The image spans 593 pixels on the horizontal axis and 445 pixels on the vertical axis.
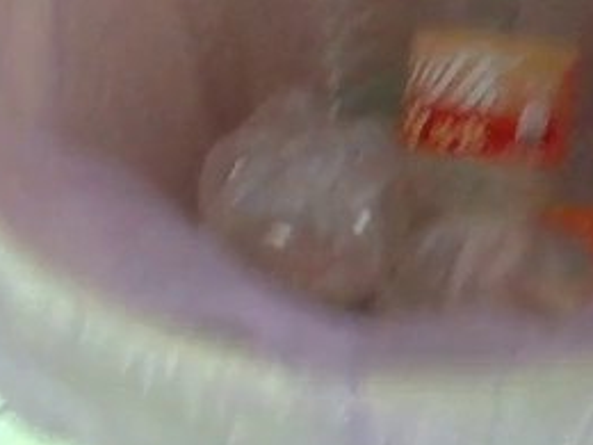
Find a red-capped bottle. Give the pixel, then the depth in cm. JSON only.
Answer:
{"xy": [496, 33], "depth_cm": 32.1}

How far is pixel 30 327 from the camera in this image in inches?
6.33

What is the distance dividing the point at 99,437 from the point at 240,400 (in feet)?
0.151

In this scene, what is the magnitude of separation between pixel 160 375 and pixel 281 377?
2.1 cm

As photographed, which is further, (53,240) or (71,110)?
(71,110)

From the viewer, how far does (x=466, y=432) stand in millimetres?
141

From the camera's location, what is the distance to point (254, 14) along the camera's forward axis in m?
0.399

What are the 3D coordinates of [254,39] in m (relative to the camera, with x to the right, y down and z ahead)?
(-0.020, -0.085, 0.408)

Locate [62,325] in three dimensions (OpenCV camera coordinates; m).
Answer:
(-0.041, 0.018, 0.155)

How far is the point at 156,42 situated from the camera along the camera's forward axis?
1.181ft

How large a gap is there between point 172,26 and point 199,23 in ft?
0.058

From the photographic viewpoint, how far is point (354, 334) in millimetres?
145

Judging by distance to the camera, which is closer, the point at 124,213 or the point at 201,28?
the point at 124,213

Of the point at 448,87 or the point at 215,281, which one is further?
the point at 448,87

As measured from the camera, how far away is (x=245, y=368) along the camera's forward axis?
0.144m

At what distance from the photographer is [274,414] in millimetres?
147

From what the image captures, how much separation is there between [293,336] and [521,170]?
0.645 feet

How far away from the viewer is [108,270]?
0.156 metres
